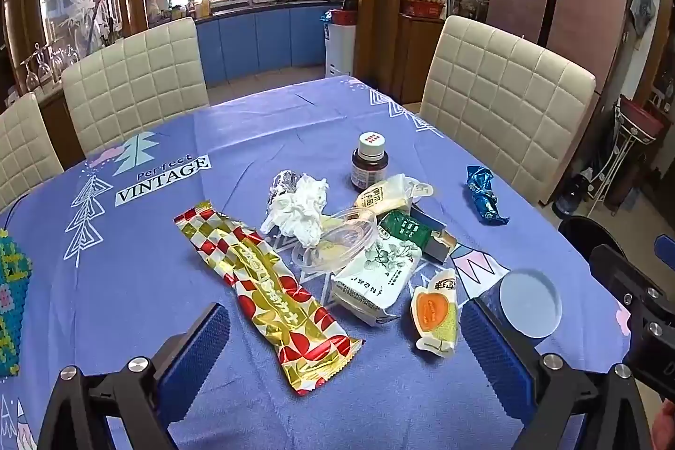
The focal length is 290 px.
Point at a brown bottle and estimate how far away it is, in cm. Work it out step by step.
Pixel: (369, 164)
Edge pixels: (351, 160), (388, 162)
Apparent span = √((388 - 351)² + (162 - 160)²) = 37 px
Real span ≈ 4.5 cm
Distance from the camera = focal length × real span / apparent span = 290 × 4.5 / 37 = 35.3 cm
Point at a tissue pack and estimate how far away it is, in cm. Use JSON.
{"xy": [376, 277], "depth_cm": 23.5}
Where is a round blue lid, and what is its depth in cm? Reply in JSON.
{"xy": [529, 296], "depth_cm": 20.5}
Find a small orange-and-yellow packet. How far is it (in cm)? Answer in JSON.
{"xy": [435, 313], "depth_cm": 22.2}
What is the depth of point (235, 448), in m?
0.16
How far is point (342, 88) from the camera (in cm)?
60.7
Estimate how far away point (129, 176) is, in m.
0.39
